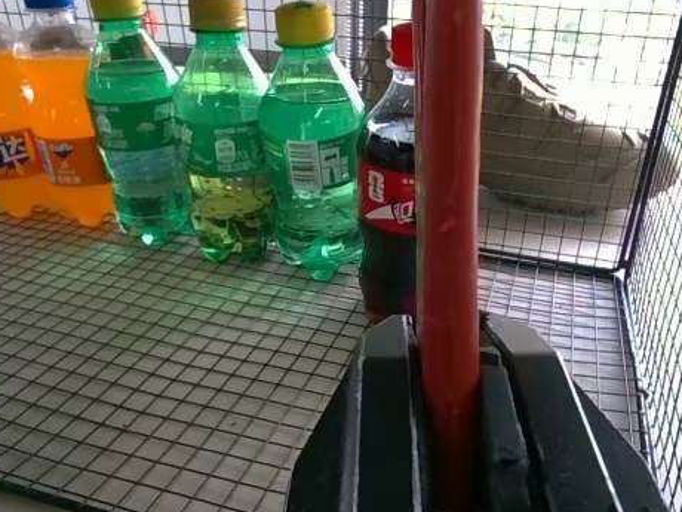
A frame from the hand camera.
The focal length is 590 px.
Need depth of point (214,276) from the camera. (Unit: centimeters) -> About 37.8 centimeters.
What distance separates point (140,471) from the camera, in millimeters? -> About 236 millimeters.
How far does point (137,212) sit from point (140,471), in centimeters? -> About 20.3 centimeters.
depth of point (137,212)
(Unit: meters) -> About 0.395 meters.
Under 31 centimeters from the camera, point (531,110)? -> No.
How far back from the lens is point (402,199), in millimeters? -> About 278 millimeters.
